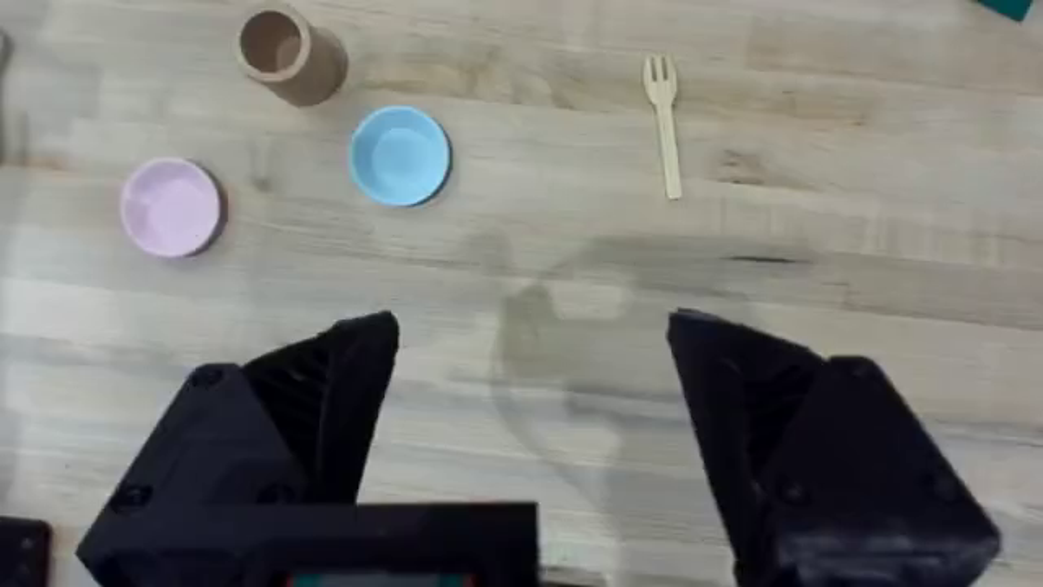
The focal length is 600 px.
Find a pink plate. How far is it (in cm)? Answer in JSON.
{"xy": [171, 201], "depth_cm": 47.8}
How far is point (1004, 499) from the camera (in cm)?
48.2
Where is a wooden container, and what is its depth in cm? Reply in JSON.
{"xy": [290, 54], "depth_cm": 46.2}
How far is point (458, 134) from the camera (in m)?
0.48
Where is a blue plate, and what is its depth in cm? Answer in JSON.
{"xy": [400, 141], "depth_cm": 47.6}
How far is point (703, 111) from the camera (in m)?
0.48
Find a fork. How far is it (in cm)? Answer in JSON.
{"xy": [660, 72], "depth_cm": 47.5}
